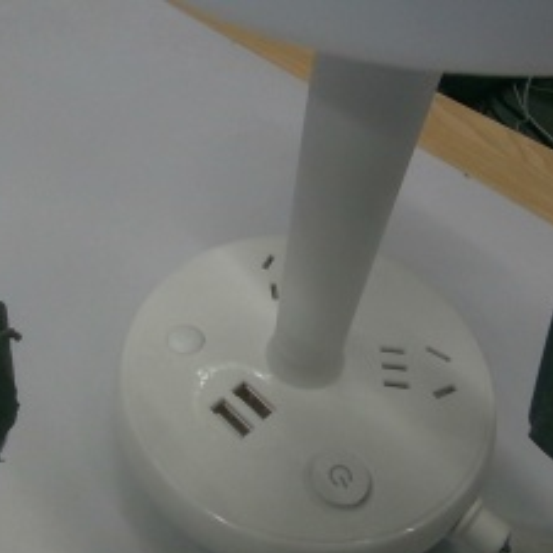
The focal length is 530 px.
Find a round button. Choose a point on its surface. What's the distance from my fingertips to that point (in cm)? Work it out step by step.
Where the fingertips would meet: pixel (258, 334), depth ≈ 11.2 cm
Round button: pixel (341, 480), depth ≈ 13.9 cm
Forward = object depth - fingertip depth = 13.9 - 11.2 = 2.7 cm
Right of the fingertips ≈ 2.4 cm
Down from the fingertips ≈ 4.1 cm
Total distance = sqrt(forward^2 + right^2 + down^2) = sqrt(2.7^2 + 2.4^2 + 4.1^2) = 5.5 cm
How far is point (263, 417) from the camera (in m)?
0.151
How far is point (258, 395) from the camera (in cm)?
15.6
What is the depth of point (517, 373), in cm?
19.7
